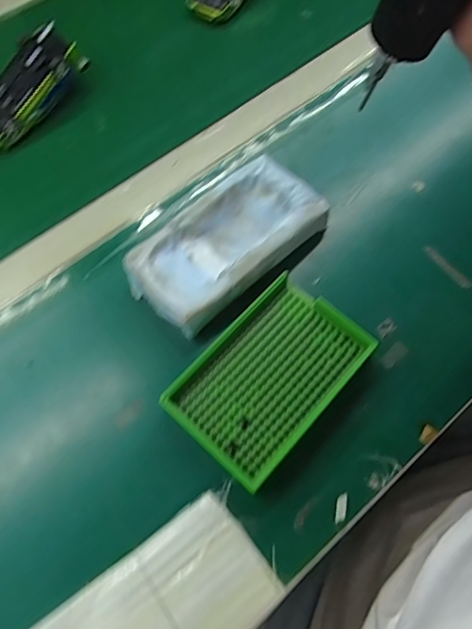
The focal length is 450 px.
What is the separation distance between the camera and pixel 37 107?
0.441m

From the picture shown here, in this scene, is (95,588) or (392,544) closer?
(95,588)

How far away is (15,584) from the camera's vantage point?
299 millimetres

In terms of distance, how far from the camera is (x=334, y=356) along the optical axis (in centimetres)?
34.1

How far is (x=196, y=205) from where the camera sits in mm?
376

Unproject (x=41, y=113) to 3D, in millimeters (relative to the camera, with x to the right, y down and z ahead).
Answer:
(-190, -197, 444)

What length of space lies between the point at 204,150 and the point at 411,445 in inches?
12.51

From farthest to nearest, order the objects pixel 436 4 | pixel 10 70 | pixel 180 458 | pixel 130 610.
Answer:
pixel 10 70 > pixel 180 458 > pixel 130 610 > pixel 436 4

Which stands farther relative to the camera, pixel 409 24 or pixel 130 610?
pixel 130 610

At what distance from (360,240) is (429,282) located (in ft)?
0.218

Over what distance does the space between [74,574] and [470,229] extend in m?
0.409

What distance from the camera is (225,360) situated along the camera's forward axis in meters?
0.341

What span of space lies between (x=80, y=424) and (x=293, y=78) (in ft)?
1.268

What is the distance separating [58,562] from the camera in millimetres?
305

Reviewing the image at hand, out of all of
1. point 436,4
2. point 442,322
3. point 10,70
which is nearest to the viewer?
point 436,4

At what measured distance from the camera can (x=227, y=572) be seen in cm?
29.7

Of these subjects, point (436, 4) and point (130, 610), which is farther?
point (130, 610)

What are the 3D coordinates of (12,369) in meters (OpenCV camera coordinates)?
(-0.173, 0.043, 0.352)

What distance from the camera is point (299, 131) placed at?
435mm

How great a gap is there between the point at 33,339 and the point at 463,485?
1.237 feet

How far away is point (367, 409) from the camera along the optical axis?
0.335m

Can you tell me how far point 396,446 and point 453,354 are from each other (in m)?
0.093

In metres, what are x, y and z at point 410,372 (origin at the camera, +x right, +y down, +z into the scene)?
(0.133, 0.044, 0.348)
